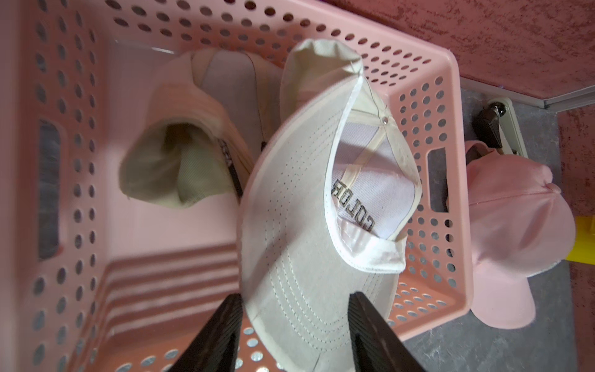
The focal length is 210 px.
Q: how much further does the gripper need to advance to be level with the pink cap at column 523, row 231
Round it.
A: The pink cap at column 523, row 231: 6 in.
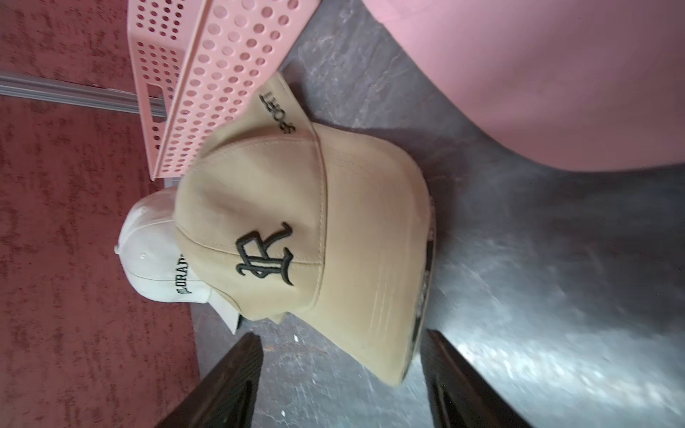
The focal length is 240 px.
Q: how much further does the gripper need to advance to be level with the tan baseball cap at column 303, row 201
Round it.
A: The tan baseball cap at column 303, row 201: 4 in.
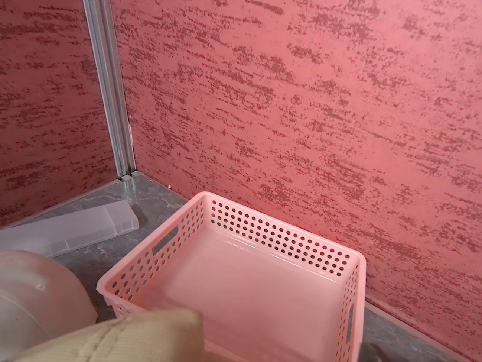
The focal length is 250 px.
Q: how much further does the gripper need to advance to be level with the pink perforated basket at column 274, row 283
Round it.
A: The pink perforated basket at column 274, row 283: 12 in.
